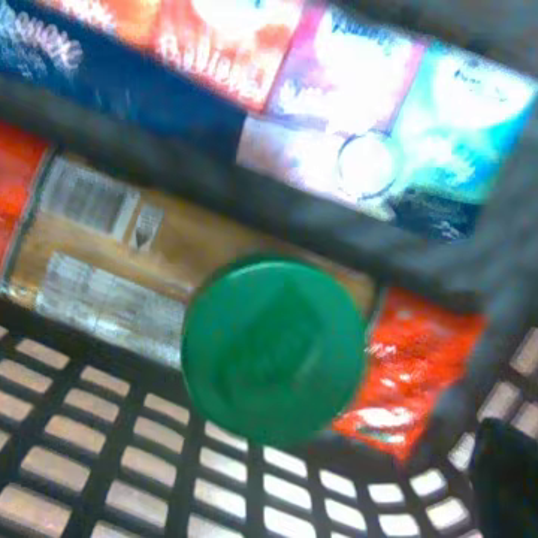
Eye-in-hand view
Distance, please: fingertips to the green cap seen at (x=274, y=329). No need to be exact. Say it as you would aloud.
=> Seven centimetres
